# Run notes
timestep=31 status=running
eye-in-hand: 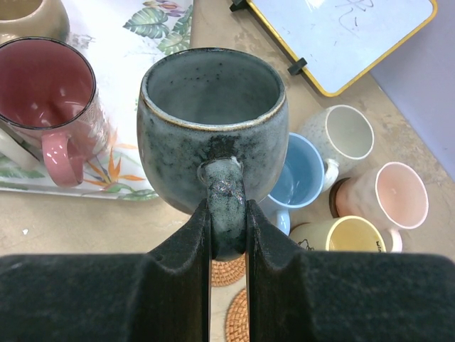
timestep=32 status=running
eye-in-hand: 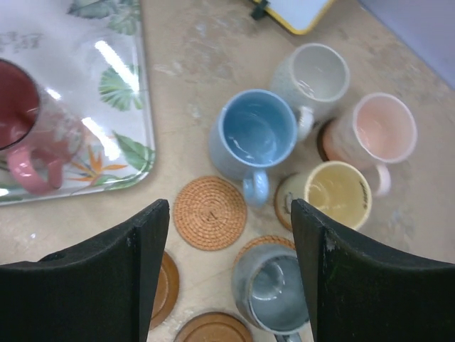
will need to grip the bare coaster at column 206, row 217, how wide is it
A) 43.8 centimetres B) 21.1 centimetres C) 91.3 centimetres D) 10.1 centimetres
D)
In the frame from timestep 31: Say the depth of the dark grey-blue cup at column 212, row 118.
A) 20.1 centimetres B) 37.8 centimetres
A)
